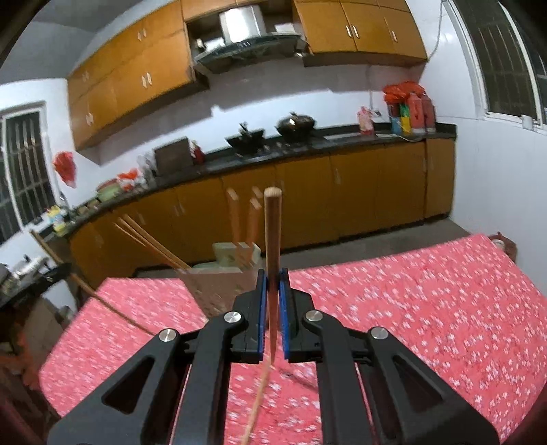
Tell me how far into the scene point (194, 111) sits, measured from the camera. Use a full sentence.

Point (194, 111) lies at roughly 165cm from the camera.

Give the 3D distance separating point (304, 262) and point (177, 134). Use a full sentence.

Point (304, 262) and point (177, 134) are 161cm apart.

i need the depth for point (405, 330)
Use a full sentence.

Relative to the camera, point (405, 330) sits at a depth of 25cm.

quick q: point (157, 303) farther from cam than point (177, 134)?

No

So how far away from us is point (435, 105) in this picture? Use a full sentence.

The estimated depth of point (435, 105) from the camera is 122cm.

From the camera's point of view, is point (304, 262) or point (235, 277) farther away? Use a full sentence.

Of point (235, 277) and point (304, 262), the more distant from the viewpoint is point (304, 262).

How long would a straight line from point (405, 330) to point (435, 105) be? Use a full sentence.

The 3D distance between point (405, 330) and point (435, 105) comes to 197cm.

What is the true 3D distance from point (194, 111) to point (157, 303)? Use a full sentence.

distance from point (194, 111) to point (157, 303) is roughly 178cm

